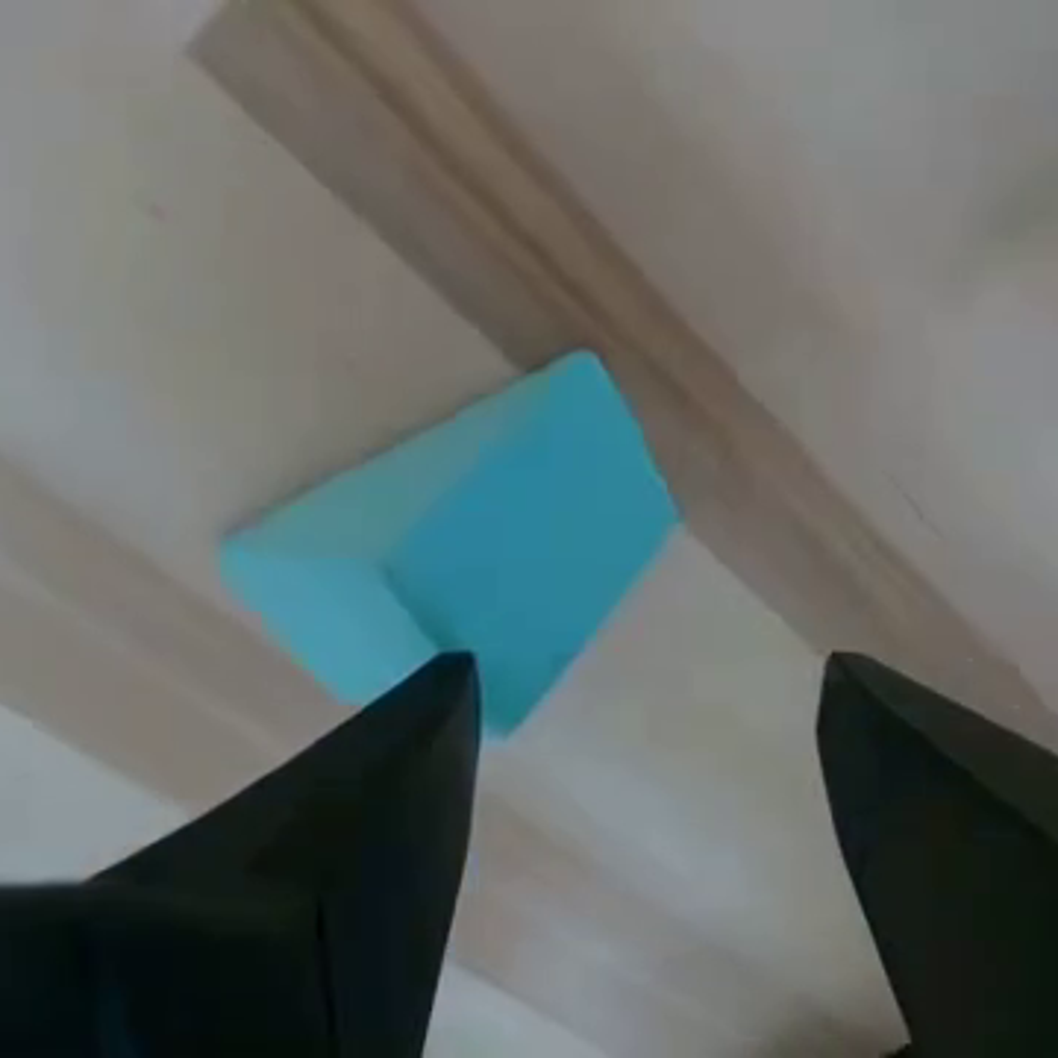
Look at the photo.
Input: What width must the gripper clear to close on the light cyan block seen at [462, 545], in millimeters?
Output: Best guess: 36 millimeters.
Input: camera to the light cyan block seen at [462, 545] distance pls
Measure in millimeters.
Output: It's about 106 millimeters away.
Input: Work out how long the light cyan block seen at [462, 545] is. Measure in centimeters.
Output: It measures roughly 5.3 centimeters.
